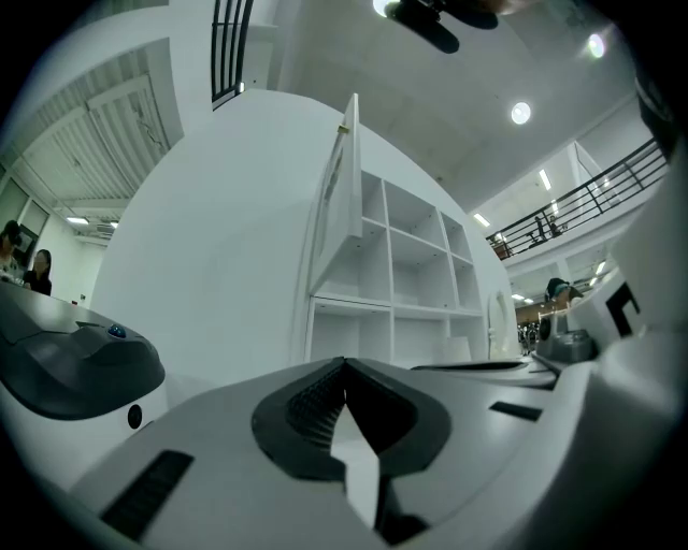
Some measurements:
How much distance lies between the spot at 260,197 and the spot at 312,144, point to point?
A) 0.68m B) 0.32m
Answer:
A)
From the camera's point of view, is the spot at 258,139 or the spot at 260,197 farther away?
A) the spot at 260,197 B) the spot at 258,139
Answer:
B)
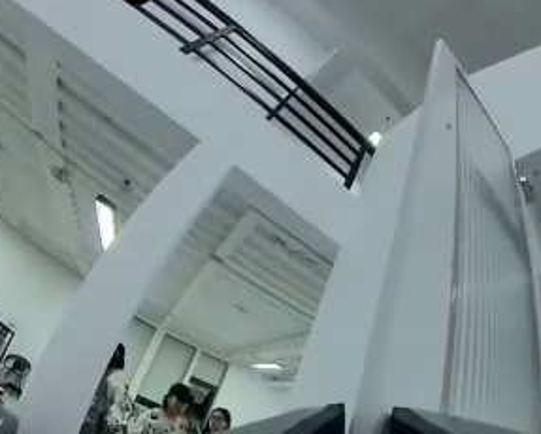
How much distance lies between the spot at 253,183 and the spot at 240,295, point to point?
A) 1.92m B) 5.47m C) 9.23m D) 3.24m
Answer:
A)
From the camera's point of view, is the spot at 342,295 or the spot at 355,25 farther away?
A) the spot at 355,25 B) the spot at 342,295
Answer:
A)
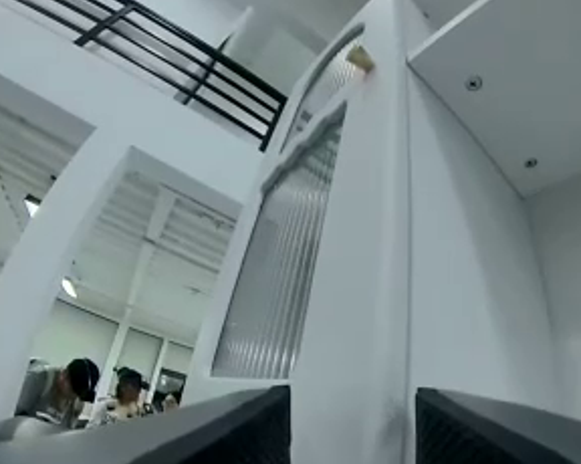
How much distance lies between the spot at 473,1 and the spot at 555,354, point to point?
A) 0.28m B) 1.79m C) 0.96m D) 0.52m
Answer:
D)
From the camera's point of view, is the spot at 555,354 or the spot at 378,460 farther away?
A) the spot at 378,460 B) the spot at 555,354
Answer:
B)
